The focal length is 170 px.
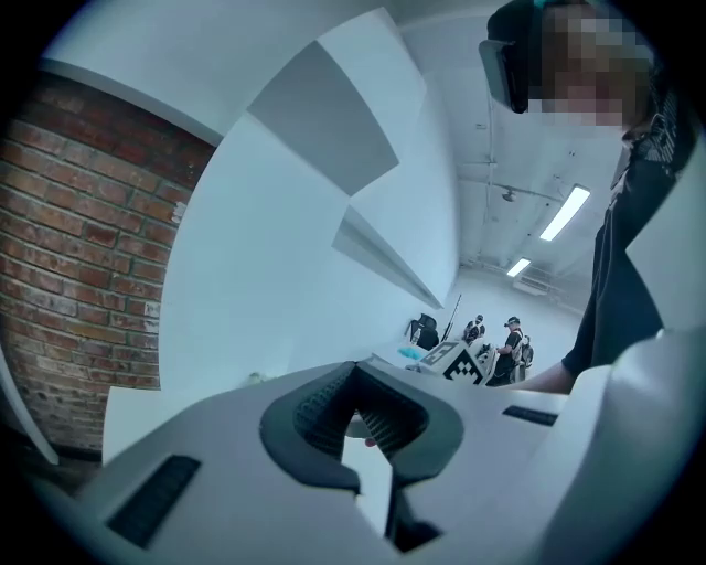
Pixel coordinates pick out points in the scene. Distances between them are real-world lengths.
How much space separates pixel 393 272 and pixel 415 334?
999mm

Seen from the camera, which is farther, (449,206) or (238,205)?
(449,206)

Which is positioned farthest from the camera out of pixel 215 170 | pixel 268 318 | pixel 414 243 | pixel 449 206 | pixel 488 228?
pixel 488 228

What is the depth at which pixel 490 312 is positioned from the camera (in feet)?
10.106

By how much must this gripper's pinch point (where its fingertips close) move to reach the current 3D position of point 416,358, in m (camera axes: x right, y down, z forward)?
(0.450, 0.513, 1.002)

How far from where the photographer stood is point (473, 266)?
11.325ft

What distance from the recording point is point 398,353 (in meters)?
1.111

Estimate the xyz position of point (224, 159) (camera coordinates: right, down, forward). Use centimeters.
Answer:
(-23.7, -22.3, 21.9)

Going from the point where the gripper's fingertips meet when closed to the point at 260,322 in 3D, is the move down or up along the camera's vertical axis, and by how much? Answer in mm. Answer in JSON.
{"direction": "down", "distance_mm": 52}

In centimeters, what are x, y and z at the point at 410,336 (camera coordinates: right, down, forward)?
(65.4, 63.3, 179.7)

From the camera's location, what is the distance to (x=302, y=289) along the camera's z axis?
0.450m

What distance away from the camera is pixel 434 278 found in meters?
1.697

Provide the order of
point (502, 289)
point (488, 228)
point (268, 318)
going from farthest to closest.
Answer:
point (502, 289), point (488, 228), point (268, 318)

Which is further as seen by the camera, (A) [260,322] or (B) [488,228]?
(B) [488,228]

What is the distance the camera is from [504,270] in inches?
113.92

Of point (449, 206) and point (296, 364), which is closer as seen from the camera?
point (296, 364)

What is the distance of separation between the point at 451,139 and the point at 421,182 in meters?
0.985

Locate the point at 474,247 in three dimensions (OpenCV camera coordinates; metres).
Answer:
(2.418, -0.660, 2.872)

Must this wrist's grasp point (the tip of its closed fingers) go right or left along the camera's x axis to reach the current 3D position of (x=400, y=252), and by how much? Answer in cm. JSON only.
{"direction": "right", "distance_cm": 25.3}

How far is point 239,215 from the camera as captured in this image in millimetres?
279

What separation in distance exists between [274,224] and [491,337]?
4.289 meters

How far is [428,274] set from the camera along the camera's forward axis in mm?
1473

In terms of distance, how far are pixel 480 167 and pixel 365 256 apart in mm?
1717

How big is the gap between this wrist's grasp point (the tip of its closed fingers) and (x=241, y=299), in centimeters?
34.0

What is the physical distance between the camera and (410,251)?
998 millimetres

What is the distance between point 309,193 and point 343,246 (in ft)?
1.225

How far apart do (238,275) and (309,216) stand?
21.7 centimetres
